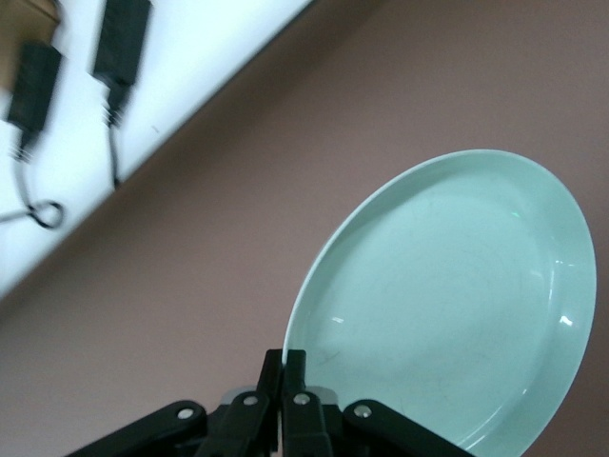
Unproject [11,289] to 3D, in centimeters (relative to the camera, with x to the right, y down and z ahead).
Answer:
(-37.8, 7.3, 46.8)

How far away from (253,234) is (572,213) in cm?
26.2

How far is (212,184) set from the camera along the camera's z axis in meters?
0.387

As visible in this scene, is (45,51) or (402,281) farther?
(45,51)

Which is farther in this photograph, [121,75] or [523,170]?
[121,75]

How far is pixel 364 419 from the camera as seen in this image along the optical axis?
10.5 cm

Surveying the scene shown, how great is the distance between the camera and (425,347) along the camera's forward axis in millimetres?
186

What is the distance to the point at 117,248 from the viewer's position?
419mm

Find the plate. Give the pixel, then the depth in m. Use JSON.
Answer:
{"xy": [457, 305], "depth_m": 0.187}

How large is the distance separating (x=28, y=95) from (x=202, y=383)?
415 millimetres

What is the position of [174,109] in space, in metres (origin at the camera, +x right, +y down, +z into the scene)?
(-0.150, -0.140, 0.415)

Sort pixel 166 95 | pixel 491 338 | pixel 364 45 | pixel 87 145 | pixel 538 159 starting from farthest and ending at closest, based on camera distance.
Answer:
pixel 87 145
pixel 166 95
pixel 364 45
pixel 538 159
pixel 491 338

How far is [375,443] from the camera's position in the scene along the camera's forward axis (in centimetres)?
9.9

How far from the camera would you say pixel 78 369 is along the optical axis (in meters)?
0.422

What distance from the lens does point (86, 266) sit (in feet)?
1.418

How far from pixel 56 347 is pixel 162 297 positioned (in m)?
0.164

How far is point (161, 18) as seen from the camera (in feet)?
1.430

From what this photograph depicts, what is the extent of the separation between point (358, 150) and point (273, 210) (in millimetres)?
99
